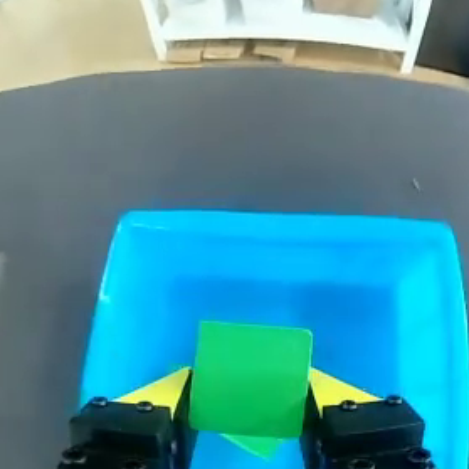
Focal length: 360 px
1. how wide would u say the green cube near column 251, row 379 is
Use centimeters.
3.4 cm
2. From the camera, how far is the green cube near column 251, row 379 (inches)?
4.0 in
